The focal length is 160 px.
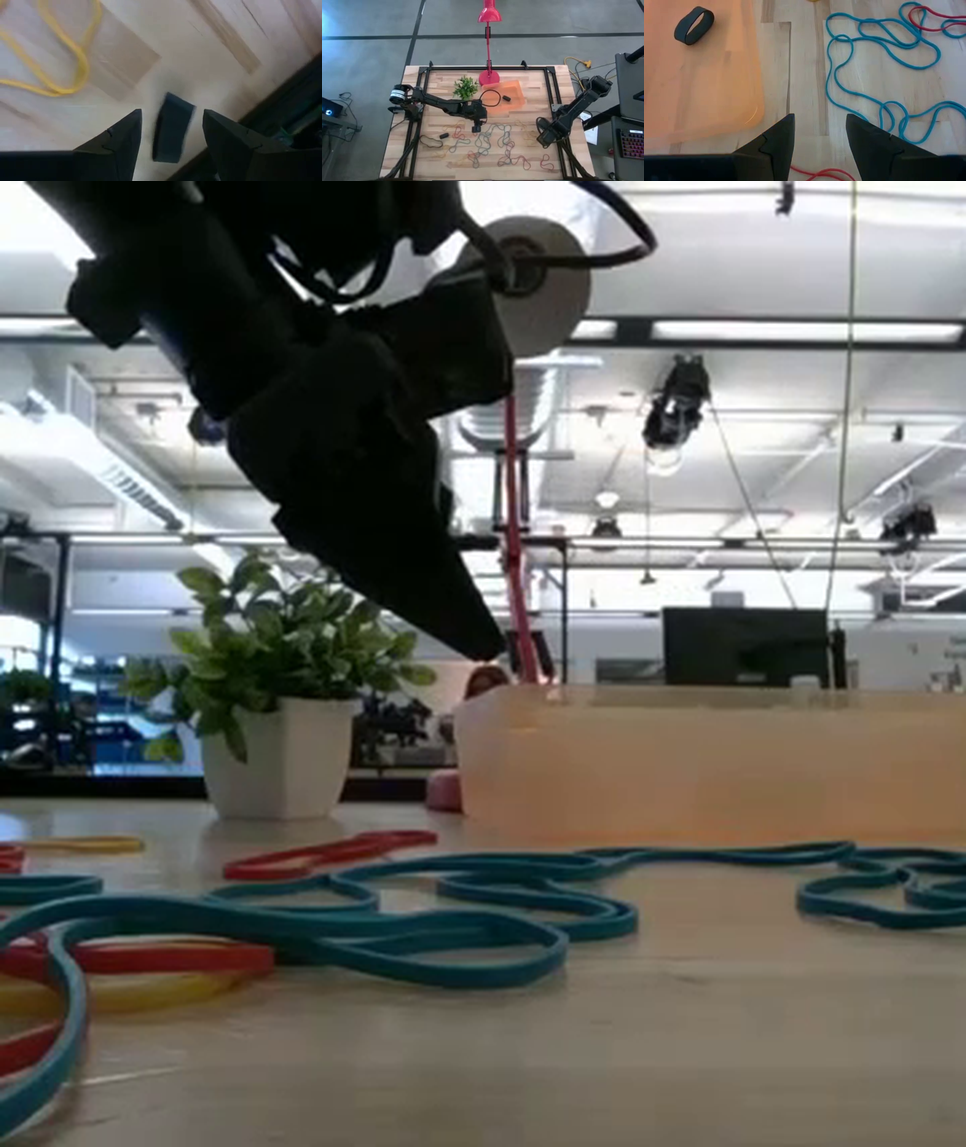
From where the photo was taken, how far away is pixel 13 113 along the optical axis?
0.369 feet

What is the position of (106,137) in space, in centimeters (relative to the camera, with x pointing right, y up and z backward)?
(-2.2, -2.0, -6.7)

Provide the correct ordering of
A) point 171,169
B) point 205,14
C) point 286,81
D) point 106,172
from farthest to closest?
point 171,169 > point 286,81 > point 205,14 > point 106,172

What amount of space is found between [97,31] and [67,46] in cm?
2.0

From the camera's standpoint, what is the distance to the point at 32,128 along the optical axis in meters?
0.118

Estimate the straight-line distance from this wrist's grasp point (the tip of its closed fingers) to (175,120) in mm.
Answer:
10

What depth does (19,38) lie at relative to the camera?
0.308 feet

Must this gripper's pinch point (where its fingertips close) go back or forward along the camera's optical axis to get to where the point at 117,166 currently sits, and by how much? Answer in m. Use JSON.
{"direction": "back", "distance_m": 0.049}

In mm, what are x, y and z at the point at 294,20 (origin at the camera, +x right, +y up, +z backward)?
(84, 42, -101)

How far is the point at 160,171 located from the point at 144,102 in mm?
71

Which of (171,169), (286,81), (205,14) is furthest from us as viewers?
(171,169)

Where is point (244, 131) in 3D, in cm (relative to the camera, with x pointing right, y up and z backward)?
(3.8, -1.9, -7.4)

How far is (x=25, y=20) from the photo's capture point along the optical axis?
90mm

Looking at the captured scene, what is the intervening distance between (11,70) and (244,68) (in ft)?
0.492

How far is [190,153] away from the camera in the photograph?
5.53 inches

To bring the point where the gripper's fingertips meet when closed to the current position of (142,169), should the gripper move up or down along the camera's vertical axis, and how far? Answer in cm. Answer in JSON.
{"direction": "down", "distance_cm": 5.2}

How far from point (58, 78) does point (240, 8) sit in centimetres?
12.0

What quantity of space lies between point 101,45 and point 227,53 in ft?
0.260

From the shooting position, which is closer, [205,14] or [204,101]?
[205,14]

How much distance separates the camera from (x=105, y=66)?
10.4 centimetres

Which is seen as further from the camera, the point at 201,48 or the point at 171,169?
the point at 171,169

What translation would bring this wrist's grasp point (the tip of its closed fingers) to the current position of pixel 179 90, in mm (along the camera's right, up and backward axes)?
(3, 18, -5)

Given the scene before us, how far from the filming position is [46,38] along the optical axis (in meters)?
0.095

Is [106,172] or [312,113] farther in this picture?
[312,113]

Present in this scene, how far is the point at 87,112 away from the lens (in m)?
0.117

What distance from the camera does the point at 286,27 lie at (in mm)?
102

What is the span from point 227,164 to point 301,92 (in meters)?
0.079
